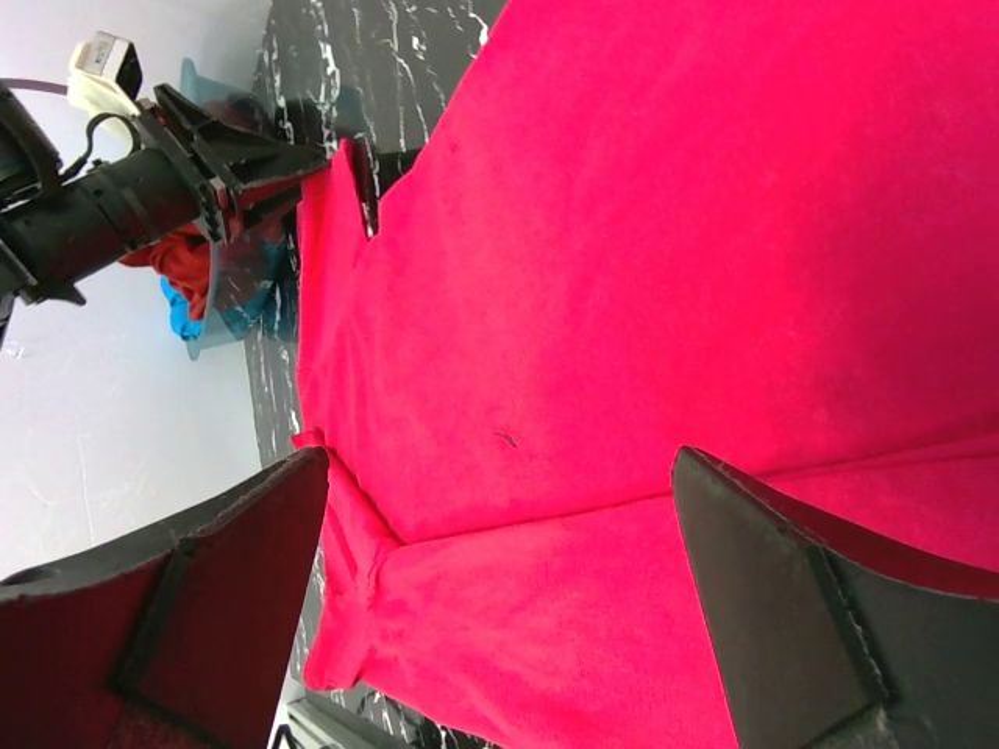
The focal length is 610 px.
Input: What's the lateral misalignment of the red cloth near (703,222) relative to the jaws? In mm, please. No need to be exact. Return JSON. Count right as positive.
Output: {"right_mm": 62}
